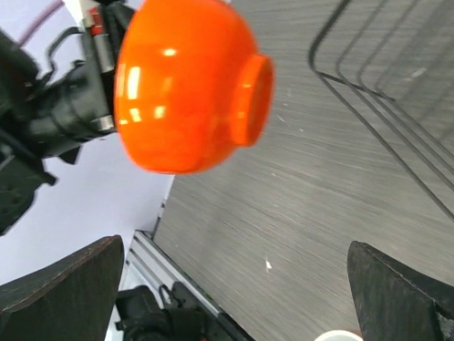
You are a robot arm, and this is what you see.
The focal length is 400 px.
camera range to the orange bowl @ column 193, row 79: 0.194 metres
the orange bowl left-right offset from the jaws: left by 0.020 metres
